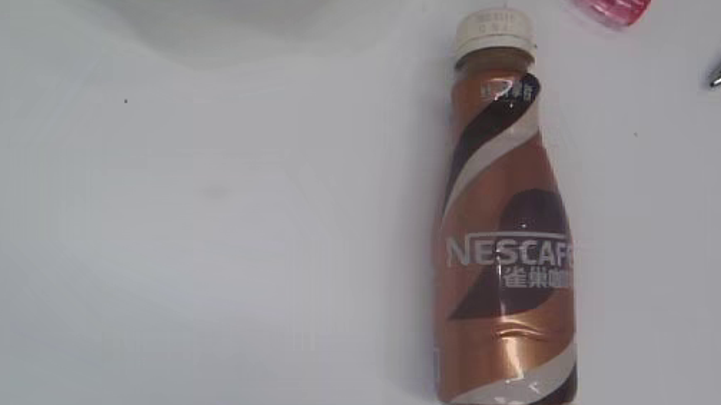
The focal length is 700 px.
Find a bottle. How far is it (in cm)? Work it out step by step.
Pixel: (501, 238)
Edges: (440, 212), (564, 209)
Apparent span = √((564 − 440)² + (212 − 209)²) = 124 px
Real span ≈ 4.9 cm
Depth = focal length × real span / apparent span = 700 × 4.9 / 124 = 27.7 cm
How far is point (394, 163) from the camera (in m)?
0.318
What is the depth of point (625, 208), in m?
0.336
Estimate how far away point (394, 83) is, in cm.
32.0
